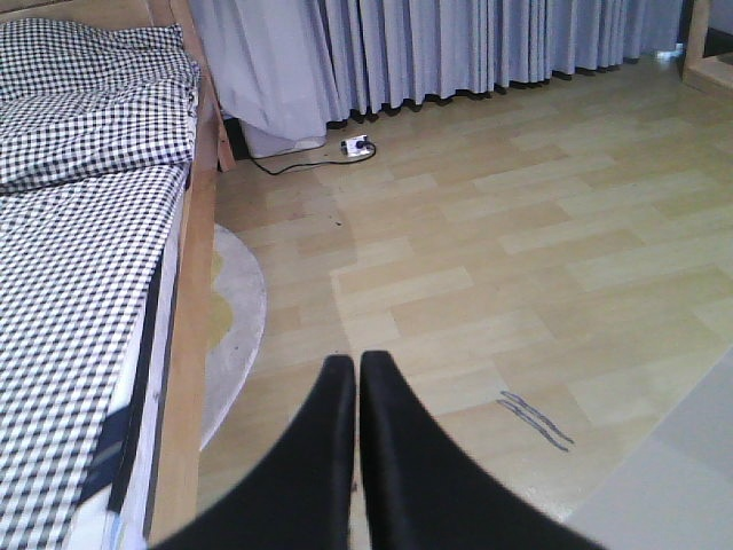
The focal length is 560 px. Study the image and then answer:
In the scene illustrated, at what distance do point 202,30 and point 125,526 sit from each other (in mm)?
1961

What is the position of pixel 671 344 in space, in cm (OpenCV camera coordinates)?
(72.9, 21.7, 132.0)

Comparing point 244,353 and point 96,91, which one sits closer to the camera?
point 244,353

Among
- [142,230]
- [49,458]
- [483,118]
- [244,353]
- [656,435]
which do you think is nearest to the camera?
[656,435]

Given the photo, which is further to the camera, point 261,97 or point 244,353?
point 261,97

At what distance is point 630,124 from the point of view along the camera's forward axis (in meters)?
2.251

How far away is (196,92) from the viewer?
5.547ft

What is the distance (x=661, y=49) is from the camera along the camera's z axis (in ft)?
9.120

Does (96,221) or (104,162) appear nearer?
(96,221)

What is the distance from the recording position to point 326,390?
0.326 ft

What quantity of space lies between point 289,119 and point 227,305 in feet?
3.344

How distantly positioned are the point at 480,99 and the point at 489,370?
5.574ft

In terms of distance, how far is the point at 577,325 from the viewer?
4.620 feet

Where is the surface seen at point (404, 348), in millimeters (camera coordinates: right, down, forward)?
(125, 247, 1418)

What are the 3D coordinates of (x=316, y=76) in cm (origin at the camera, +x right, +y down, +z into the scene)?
(-16.1, -73.3, 239.2)

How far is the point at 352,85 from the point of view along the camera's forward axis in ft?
8.402

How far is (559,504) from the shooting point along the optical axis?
1.050 m

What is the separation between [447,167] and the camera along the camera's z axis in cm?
217.6

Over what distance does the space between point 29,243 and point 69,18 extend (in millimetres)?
1248

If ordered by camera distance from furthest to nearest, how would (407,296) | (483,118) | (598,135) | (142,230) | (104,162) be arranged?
(483,118)
(598,135)
(407,296)
(104,162)
(142,230)

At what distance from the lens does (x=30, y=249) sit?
1070 mm

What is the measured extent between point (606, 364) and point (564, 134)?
4.041 feet

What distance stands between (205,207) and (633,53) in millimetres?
2277
